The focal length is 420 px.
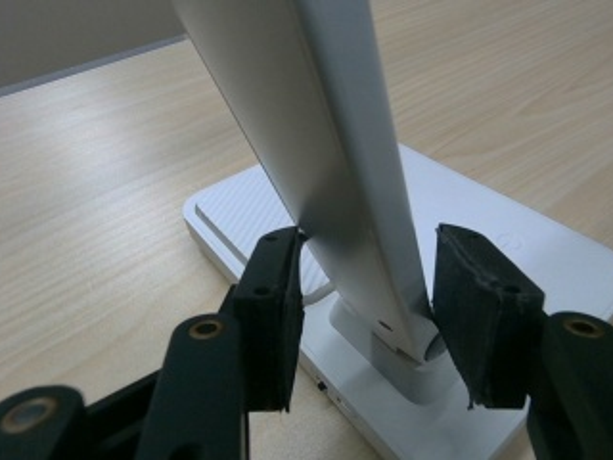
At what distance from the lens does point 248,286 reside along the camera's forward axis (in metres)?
0.08

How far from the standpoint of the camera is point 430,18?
1.382 ft

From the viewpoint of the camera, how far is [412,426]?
0.396 ft

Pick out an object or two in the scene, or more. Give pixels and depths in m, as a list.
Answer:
- stem [351,192]: 0.064 m

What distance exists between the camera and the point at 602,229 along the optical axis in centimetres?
18.6

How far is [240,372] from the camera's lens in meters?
0.06

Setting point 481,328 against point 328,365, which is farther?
point 328,365

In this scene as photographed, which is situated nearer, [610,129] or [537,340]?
[537,340]

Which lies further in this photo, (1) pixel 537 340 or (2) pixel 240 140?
(2) pixel 240 140

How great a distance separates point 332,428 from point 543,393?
0.09m

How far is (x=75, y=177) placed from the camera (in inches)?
11.02

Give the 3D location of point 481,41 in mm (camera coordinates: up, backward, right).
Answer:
(170, -362, 158)

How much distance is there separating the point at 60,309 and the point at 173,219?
6.8 centimetres

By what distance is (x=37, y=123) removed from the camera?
13.68 inches

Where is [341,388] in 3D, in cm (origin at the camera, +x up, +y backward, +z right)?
(-5.0, -13.2, 1.2)

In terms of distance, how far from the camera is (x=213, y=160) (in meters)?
0.27

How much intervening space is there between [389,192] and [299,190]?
2.5cm

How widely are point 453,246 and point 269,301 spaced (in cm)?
4.3
